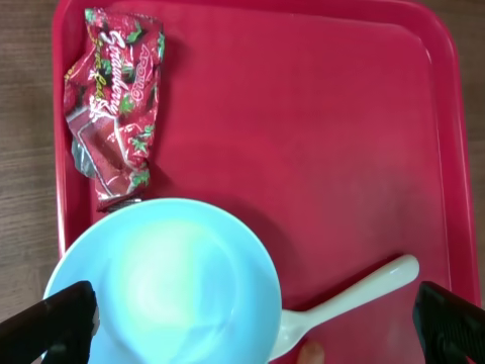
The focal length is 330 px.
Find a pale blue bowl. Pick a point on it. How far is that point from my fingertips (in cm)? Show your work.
Where the fingertips would meet: at (254, 298), depth: about 9.5 cm
Pale blue bowl: at (171, 258), depth: about 21.1 cm
Forward = object depth - fingertip depth = 21.1 - 9.5 = 11.6 cm
Right of the fingertips: about -5.5 cm
Down from the fingertips: about 1.5 cm
Total distance = sqrt(forward^2 + right^2 + down^2) = sqrt(11.6^2 + (-5.5)^2 + 1.5^2) = 12.9 cm
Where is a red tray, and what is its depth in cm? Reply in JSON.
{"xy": [312, 138], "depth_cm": 24.8}
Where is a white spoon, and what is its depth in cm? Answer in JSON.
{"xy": [395, 274], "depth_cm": 24.8}
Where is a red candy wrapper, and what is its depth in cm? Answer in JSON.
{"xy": [112, 76], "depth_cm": 19.9}
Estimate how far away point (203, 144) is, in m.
0.224
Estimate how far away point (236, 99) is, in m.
0.233
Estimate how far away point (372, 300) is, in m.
0.253
